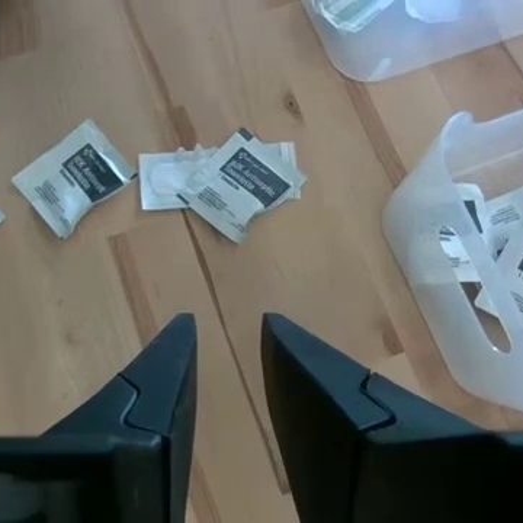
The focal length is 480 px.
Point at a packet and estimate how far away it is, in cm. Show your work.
Pixel: (77, 175)
Opposite edges: (37, 210), (112, 146)
Span in the image = √((112 − 37)² + (210 − 146)²) = 99 px
Actual span ≈ 5.5 cm
Depth = focal length × actual span ÷ span in the image = 480 × 5.5 ÷ 99 = 26.7 cm
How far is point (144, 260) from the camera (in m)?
0.259
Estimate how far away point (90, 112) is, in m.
0.278
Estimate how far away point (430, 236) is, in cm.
22.0
